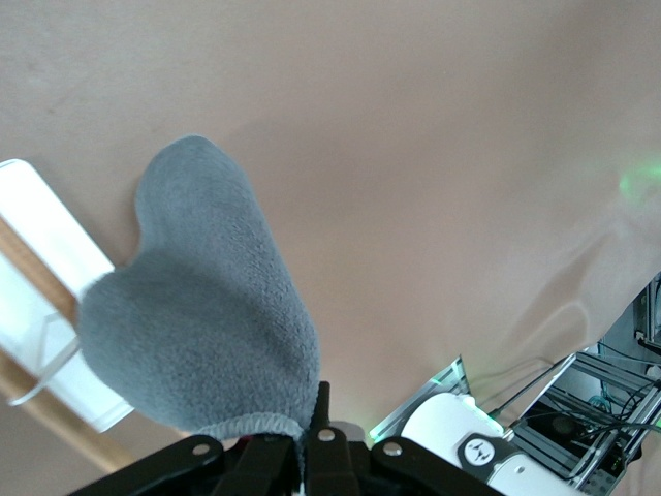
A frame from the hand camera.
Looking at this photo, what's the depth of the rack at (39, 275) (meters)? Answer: approximately 0.251 m
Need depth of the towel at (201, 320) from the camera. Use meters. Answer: approximately 0.158 m
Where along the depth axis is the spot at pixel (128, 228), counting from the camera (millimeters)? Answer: approximately 363 mm
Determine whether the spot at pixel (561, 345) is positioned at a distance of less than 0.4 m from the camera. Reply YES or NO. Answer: NO
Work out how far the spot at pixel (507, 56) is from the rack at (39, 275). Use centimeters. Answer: approximately 62.1 cm
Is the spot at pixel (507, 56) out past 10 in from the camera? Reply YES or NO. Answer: YES
